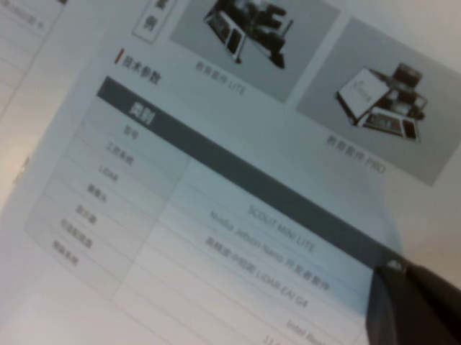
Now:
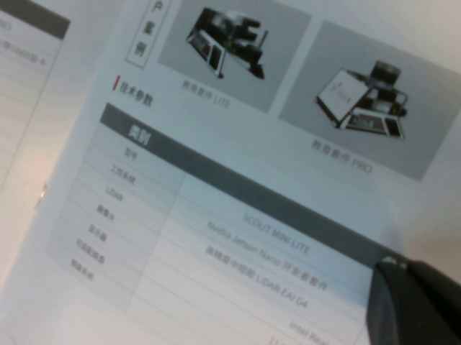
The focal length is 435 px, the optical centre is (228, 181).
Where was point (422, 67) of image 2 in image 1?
[442, 74]
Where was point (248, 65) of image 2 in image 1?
[268, 52]
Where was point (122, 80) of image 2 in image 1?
[127, 54]
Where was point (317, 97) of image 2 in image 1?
[337, 92]
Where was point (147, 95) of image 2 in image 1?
[154, 73]
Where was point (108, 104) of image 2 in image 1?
[108, 78]
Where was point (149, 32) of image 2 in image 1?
[162, 7]
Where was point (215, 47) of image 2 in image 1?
[234, 31]
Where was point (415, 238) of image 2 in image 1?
[423, 242]
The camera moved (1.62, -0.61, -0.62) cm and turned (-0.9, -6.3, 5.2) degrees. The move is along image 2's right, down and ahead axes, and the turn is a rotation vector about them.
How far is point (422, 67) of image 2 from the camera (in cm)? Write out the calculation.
Same point in image 1: (442, 74)
Lens distortion: small
Corrected for the turn = (442, 74) rotated by (0.9, 6.3, -5.2) degrees = (494, 37)
Parallax in x = 494 - 422 = 72 px
Pixels from centre = 494 - 228 = 266 px
Depth = (focal length * move right - pixels from centre * move ahead) / parallax = (435 * 1.62 - 266 * (-0.62)) / 72 = (704.7 - (-164.92)) / 72 = 869.62 / 72 = 12.1 cm
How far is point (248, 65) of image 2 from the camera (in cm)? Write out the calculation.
Same point in image 1: (268, 52)
Lens distortion: small
Corrected for the turn = (268, 52) rotated by (0.9, 6.3, -5.2) degrees = (305, 37)
Parallax in x = 305 - 248 = 57 px
Pixels from centre = 305 - 228 = 77 px
Depth = (focal length * move right - pixels from centre * move ahead) / parallax = (435 * 1.62 - 77 * (-0.62)) / 57 = (704.7 - (-47.74)) / 57 = 752.44 / 57 = 13.2 cm
